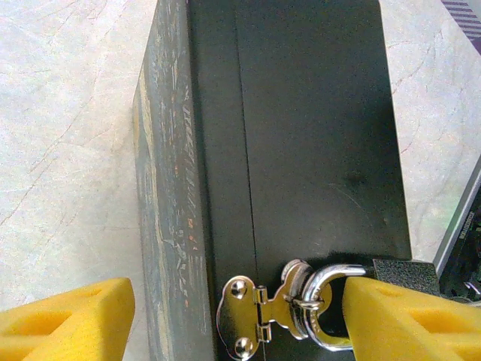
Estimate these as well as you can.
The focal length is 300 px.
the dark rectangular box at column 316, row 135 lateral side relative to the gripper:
Right.
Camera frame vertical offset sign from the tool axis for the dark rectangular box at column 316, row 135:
Up.
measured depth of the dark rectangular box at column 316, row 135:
10.3 centimetres.
